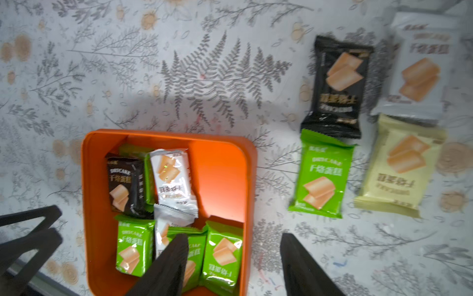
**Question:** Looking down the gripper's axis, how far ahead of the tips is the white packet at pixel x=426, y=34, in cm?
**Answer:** Approx. 9.7 cm

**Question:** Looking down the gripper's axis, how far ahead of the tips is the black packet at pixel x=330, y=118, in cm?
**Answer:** Approx. 9.1 cm

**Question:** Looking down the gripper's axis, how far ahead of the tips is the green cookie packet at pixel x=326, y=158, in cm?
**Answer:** Approx. 8.0 cm

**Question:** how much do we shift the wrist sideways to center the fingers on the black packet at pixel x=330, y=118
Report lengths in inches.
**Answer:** Right 3.6 in

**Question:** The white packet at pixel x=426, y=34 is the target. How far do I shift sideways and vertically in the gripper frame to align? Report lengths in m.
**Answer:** Right 0.155 m / up 0.105 m

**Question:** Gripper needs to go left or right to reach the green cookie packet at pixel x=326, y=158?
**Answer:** Right

